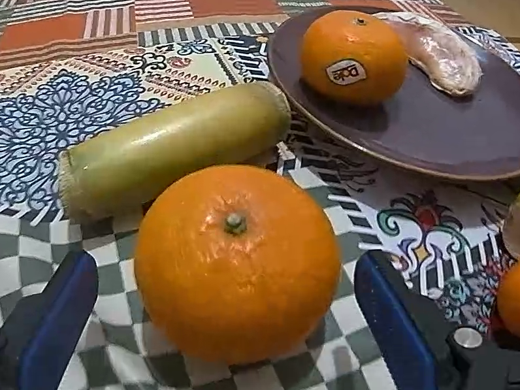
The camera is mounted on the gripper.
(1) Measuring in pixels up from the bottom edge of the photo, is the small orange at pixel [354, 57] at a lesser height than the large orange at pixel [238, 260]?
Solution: no
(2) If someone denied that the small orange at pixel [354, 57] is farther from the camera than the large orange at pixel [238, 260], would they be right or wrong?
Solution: wrong
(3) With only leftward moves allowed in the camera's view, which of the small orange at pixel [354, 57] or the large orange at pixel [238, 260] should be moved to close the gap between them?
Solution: the small orange
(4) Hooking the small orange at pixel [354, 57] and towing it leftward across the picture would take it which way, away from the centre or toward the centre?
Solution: toward the centre
